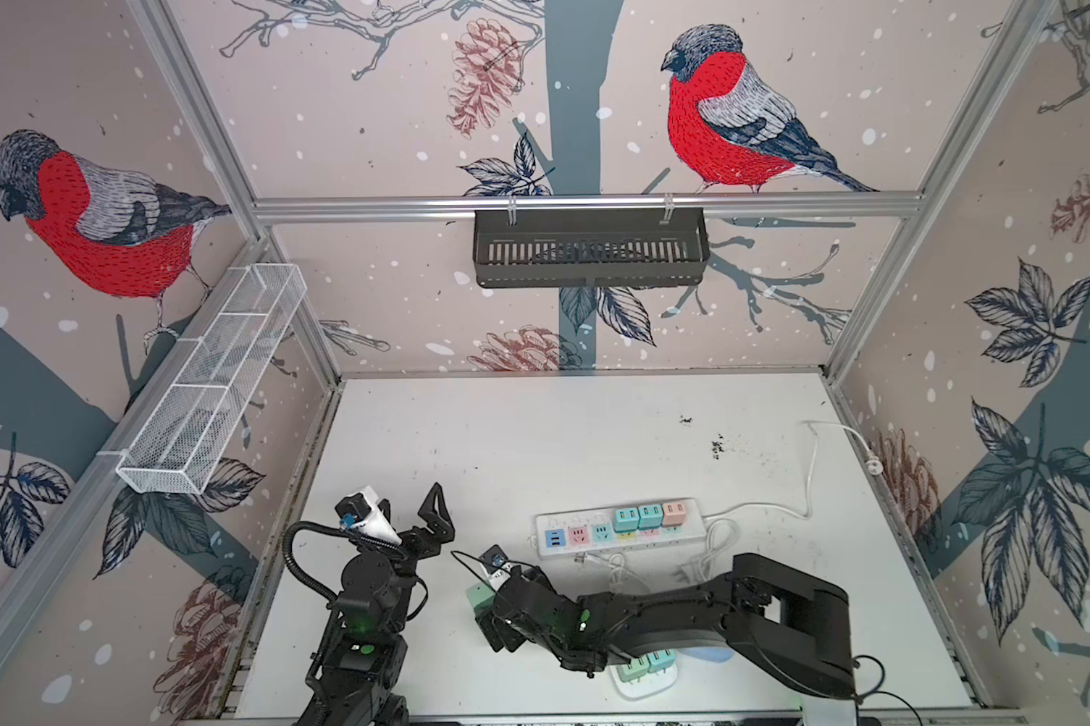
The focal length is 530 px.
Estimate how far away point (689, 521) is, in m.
0.956
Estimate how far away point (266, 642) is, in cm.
86.1
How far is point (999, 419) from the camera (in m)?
0.776
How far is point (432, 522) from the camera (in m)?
0.728
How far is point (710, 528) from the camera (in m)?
0.970
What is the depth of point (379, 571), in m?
0.617
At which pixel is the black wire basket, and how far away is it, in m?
(514, 249), 0.956 m
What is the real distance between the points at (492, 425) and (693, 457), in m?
0.431
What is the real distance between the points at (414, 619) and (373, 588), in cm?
16.3
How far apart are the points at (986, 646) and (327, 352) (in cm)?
137.5
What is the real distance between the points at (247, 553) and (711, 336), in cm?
104.6
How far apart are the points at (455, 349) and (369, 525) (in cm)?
62.3
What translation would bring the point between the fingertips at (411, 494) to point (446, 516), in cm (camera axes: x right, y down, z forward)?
6.3, 2.6, -4.4
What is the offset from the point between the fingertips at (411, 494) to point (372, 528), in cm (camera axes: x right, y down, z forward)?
-2.5, 3.2, -10.0
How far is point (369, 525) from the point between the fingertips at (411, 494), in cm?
12.3
